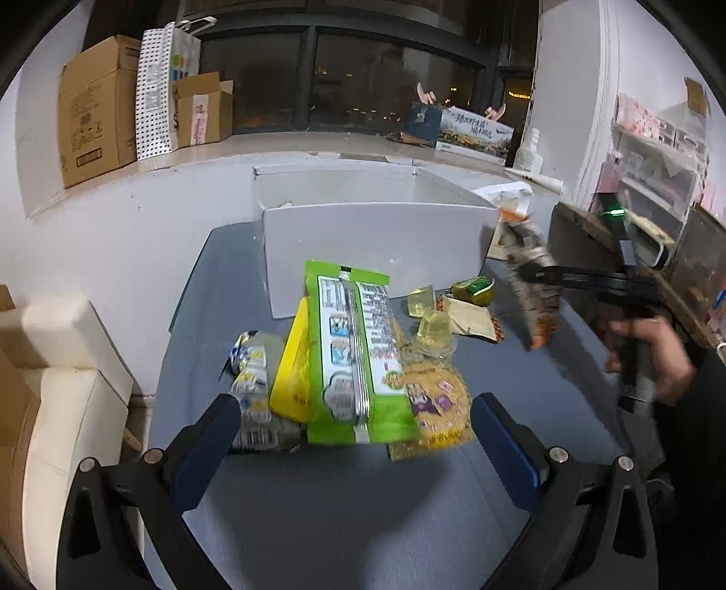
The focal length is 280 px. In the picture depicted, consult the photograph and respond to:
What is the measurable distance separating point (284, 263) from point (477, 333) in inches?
8.33

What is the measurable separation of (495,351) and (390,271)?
0.487ft

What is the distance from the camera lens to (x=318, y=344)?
0.191 metres

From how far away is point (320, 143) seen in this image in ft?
1.760

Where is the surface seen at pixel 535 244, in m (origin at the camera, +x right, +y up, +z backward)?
(0.210, 0.082, -0.277)

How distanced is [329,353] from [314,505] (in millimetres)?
108

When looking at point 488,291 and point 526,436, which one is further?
point 488,291

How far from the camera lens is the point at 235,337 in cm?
25.9

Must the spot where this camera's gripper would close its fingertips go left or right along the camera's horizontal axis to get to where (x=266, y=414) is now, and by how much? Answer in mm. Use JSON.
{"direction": "left", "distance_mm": 58}

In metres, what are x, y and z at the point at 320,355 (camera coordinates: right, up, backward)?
(-0.026, -0.028, -0.187)

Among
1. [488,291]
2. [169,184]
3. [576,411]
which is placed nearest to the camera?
[576,411]

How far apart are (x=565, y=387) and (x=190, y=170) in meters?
0.639

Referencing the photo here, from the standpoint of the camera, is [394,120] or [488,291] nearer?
[488,291]

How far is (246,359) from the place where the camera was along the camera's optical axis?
178mm

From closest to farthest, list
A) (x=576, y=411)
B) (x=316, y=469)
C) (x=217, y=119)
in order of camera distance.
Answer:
(x=316, y=469), (x=576, y=411), (x=217, y=119)

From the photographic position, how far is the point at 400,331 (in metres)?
0.271

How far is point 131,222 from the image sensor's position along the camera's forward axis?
0.387m

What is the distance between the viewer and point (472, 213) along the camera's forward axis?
291 mm

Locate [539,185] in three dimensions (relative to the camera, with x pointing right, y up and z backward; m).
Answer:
(0.551, 0.392, -0.652)

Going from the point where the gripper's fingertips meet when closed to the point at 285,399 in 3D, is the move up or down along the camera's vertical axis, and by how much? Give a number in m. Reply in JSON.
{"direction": "down", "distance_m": 0.021}

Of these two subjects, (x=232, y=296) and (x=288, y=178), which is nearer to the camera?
(x=232, y=296)

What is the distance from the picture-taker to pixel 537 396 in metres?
0.239

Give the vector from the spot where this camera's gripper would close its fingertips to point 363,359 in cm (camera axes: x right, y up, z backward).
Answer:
(0.4, 0.3, -6.3)

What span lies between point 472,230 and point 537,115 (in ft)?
2.606

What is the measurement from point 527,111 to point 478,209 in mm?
824

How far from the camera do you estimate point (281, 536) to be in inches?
5.21

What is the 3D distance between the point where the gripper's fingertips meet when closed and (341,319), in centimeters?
8.5
